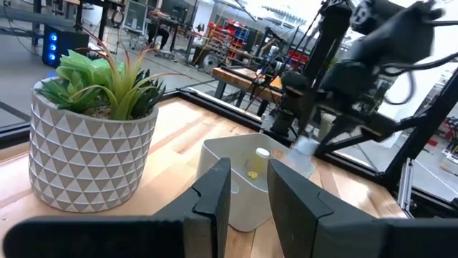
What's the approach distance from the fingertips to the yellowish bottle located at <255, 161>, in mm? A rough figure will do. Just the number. 312
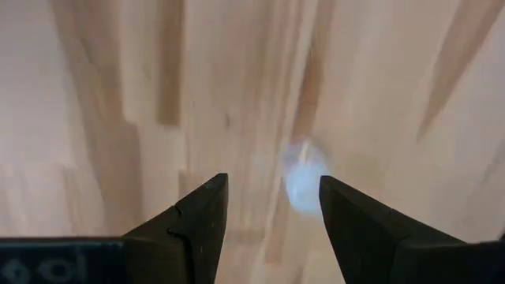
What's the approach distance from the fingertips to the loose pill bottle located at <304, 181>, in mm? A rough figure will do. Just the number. 100
